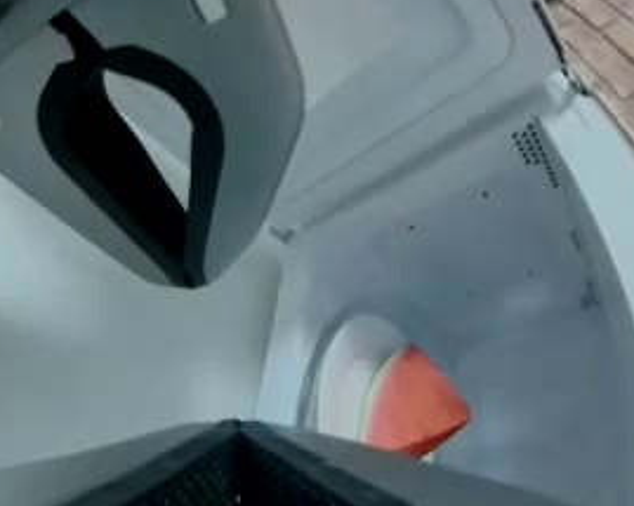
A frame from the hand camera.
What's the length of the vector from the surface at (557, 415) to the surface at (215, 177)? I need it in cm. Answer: approx 37.0 cm
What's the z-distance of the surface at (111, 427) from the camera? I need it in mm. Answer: Around 153 mm.
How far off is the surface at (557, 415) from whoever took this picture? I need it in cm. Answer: Somewhere near 30.0 cm.
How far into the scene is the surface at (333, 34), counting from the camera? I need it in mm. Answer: Somewhere near 171 mm.
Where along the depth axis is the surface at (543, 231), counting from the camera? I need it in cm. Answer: Its depth is about 25.3 cm.
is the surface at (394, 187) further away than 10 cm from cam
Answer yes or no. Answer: Yes
